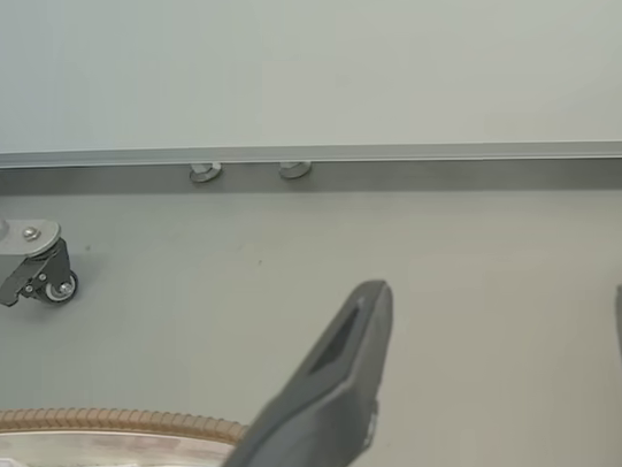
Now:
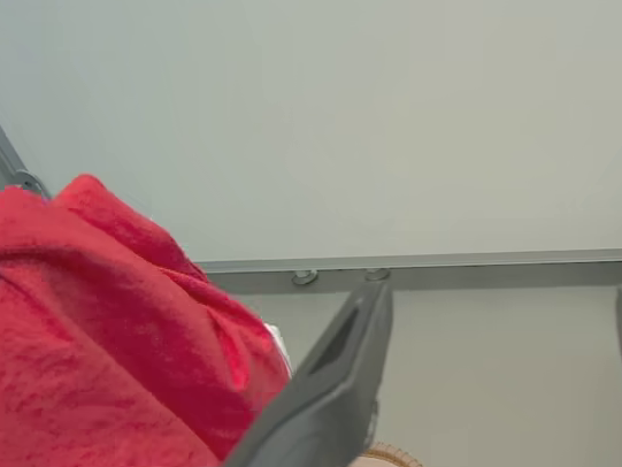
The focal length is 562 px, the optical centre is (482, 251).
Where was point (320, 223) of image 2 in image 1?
[207, 102]
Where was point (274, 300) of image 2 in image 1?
[167, 201]
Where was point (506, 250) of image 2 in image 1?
[452, 141]
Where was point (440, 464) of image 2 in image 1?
hidden
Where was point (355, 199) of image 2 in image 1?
[248, 69]
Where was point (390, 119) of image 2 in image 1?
out of view
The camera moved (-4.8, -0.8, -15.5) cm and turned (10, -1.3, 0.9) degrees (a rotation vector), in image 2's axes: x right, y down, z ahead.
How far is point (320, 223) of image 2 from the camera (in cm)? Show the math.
Match in image 1: (207, 102)
Lens distortion: small
Corrected for the turn = (207, 102) rotated by (-10, 1.3, -0.9) degrees = (229, 208)
Shift in x = 229 - 320 = -91 px
Pixels from centre = 229 - 482 = -253 px
Depth = (focal length * move right - pixels from centre * move ahead) / shift = (562 * (-4.8) - (-253) * (-15.5)) / (-91) = (-2697.6 - 3921.5) / (-91) = -6619.1 / (-91) = 72.7 cm
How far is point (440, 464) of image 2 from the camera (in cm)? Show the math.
Match in image 1: hidden, so can't triangulate
Depth by eye ≈ 58.4 cm
